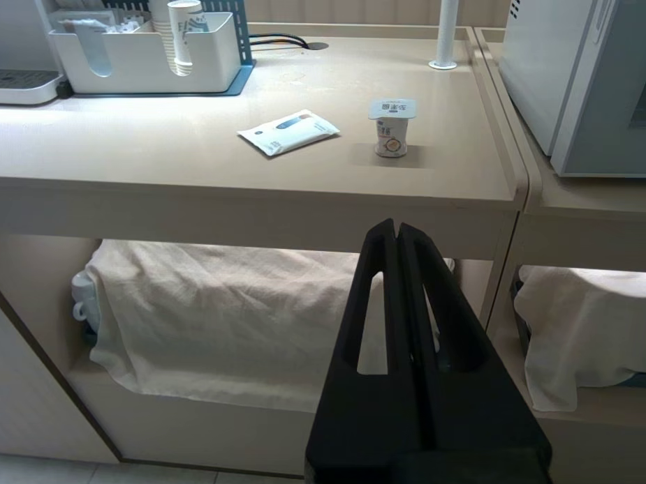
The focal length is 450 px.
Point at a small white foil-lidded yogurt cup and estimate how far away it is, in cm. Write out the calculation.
Pixel: (392, 112)
Edges: (389, 157), (393, 98)
Apparent span = sqrt((393 - 389)^2 + (157 - 98)^2) = 59 px
True span ≈ 7.9 cm
Distance from the camera = focal length * true span / apparent span = 450 * 7.9 / 59 = 60.3 cm
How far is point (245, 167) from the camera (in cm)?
61.2
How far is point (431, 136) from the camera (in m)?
0.681
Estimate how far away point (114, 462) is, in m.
1.157
